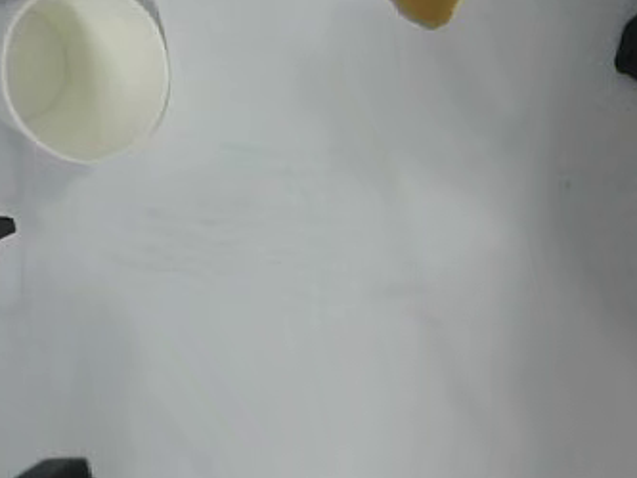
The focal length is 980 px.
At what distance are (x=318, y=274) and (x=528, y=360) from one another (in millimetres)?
96

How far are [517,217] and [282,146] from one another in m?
0.108

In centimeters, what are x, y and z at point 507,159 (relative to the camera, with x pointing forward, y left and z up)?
(31.6, -6.2, 2.6)

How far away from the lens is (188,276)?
43.4 cm

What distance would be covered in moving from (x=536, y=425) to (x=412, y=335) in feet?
0.187

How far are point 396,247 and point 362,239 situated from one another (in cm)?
1.6

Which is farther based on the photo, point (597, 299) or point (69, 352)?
point (69, 352)

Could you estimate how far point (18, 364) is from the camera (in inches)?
21.34

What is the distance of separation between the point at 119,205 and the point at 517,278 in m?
0.211

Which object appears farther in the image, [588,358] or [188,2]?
[188,2]

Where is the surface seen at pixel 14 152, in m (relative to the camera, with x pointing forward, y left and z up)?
(0.511, 0.151, 0.043)

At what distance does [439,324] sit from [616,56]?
4.56 inches

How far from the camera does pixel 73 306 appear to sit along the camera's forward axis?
496mm

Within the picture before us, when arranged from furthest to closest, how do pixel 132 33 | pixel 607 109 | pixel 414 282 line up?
pixel 132 33
pixel 414 282
pixel 607 109

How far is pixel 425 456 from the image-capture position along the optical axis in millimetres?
358

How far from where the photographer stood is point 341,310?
37.6 cm

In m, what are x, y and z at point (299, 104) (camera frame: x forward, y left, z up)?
(0.375, 0.007, 0.051)

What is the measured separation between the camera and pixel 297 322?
0.393 meters

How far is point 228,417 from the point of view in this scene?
43.1 cm

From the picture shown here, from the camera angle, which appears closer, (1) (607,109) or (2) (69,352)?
(1) (607,109)

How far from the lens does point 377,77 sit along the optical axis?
0.347m

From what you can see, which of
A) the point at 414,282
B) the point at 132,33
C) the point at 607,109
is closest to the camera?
the point at 607,109

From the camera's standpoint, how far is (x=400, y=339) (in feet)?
1.176
